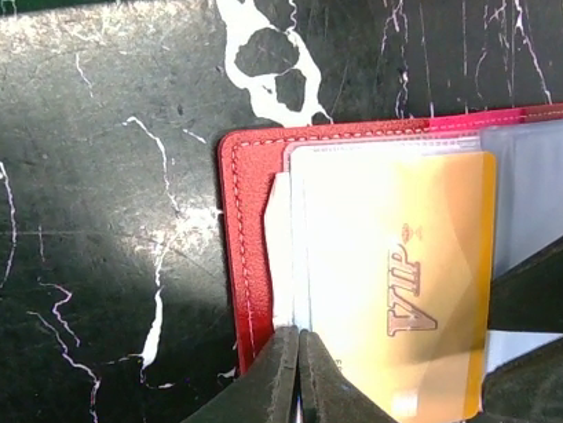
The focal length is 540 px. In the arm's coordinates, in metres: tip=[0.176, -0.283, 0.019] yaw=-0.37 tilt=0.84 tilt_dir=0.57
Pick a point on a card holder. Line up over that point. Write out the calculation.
Card holder: at (242, 219)
Where the gripper would land: (286, 337)
Offset right in the image ≈ -0.015 m
Offset up in the image ≈ 0.035 m
Image right, in the arm's axes = (cos(yaw), sin(yaw)) = (cos(-0.37), sin(-0.37)) = (0.932, -0.362)
Image up, in the arm's axes = (-sin(yaw), cos(yaw)) = (0.362, 0.932)
Move = offset right × image right + offset up × image up = -0.015 × (0.932, -0.362) + 0.035 × (0.362, 0.932) = (-0.001, 0.038) m
New position = tip + move = (0.176, -0.283) + (-0.001, 0.038) = (0.175, -0.245) m
Distance to move = √((-0.001)² + 0.038²) = 0.038 m
Lined up before the move (within 0.02 m)? 0.038 ≥ 0.02, so no
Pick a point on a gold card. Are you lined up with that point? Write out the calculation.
Gold card: at (424, 285)
Where the gripper would land: (286, 337)
Offset right in the image ≈ 0.036 m
Offset up in the image ≈ 0.014 m
Image right, in the arm's axes = (cos(yaw), sin(yaw)) = (cos(-0.37), sin(-0.37)) = (0.932, -0.362)
Image up, in the arm's axes = (-sin(yaw), cos(yaw)) = (0.362, 0.932)
Move = offset right × image right + offset up × image up = 0.036 × (0.932, -0.362) + 0.014 × (0.362, 0.932) = (0.039, 0.000) m
New position = tip + move = (0.176, -0.283) + (0.039, 0.000) = (0.215, -0.283) m
Distance to move = √(0.039² + 0.000²) = 0.039 m
Lined up (within 0.02 m)? 0.039 ≥ 0.02, so no
